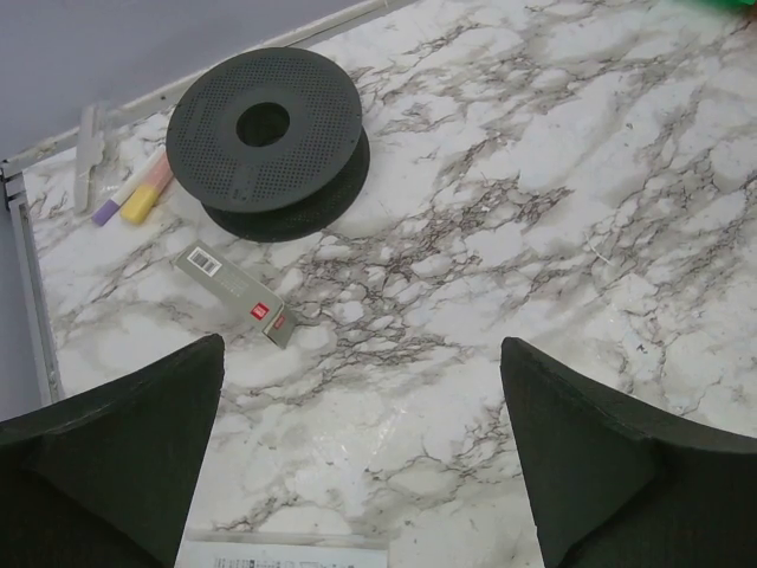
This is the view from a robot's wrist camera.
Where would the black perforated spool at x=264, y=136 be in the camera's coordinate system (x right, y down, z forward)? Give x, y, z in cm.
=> (-12.4, -16.0, 48.5)
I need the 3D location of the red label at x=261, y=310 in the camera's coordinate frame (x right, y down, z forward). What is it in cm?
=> (-10.5, 1.8, 40.3)
